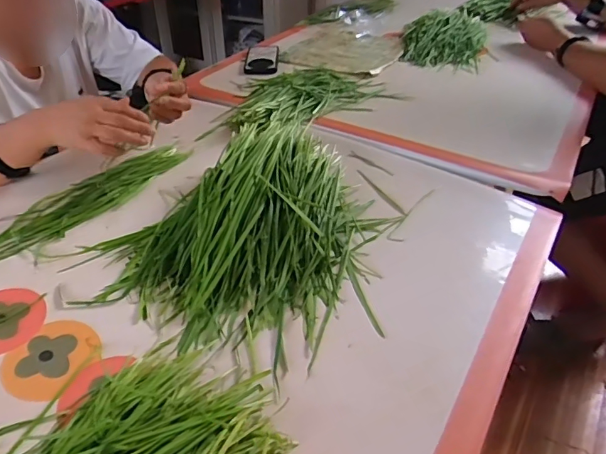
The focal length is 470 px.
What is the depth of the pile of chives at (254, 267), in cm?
60.0
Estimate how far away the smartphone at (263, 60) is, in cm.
111.7
